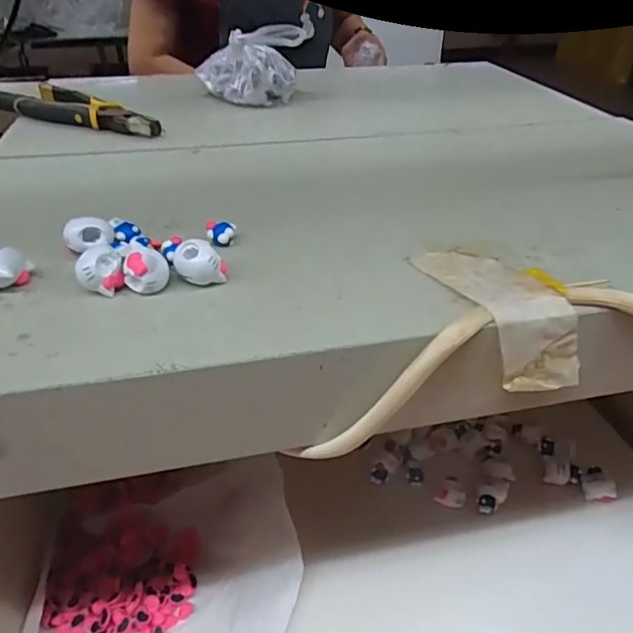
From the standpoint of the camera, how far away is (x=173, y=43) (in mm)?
1009

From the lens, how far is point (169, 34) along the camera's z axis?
1004 millimetres

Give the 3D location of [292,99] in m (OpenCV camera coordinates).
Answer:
(-0.028, -0.252, 0.624)

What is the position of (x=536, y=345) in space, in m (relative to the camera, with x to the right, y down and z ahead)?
(0.106, 0.014, 0.259)

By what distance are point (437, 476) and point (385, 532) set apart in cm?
7.3

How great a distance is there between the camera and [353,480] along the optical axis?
19.37 inches

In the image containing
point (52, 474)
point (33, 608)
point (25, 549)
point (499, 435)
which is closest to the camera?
point (52, 474)

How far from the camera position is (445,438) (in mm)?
521

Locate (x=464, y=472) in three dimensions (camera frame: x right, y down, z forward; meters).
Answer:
(0.134, 0.141, 0.487)

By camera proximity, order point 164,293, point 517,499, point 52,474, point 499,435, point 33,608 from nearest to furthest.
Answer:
point 52,474
point 164,293
point 33,608
point 517,499
point 499,435

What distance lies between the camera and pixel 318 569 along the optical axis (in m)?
0.415

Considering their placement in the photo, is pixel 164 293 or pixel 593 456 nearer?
pixel 164 293

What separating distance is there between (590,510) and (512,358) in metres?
0.281

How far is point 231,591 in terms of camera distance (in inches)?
15.83

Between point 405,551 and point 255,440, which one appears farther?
point 405,551

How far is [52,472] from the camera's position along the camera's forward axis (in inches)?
9.32

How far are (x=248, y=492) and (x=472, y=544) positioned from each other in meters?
0.189

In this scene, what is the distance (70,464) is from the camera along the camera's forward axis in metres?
0.236

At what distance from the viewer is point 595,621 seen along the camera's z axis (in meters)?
0.393

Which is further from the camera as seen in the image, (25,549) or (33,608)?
(25,549)

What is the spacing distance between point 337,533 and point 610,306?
0.295 metres

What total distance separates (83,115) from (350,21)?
94.5 centimetres

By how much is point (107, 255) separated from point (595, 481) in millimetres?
443
